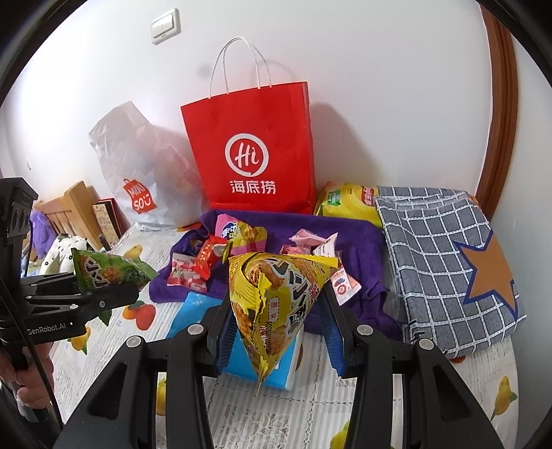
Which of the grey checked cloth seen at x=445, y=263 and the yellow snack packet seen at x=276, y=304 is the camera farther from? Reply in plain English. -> Of the grey checked cloth seen at x=445, y=263 and the yellow snack packet seen at x=276, y=304, the more distant from the viewpoint is the grey checked cloth.
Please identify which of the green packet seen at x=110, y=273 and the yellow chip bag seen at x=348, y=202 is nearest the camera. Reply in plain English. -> Of the green packet seen at x=110, y=273 and the yellow chip bag seen at x=348, y=202, the camera is closer to the green packet.
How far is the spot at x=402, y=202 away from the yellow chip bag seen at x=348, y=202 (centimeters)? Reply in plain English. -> The yellow chip bag seen at x=348, y=202 lies at a distance from the spot at x=402, y=202 of about 11.1 centimeters.
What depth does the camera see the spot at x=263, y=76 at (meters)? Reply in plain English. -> The camera sees the spot at x=263, y=76 at a depth of 0.353 meters.
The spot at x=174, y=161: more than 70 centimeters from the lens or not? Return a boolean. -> False
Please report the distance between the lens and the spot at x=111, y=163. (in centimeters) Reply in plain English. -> Seen from the camera, the spot at x=111, y=163 lies at a depth of 32.5 centimeters.
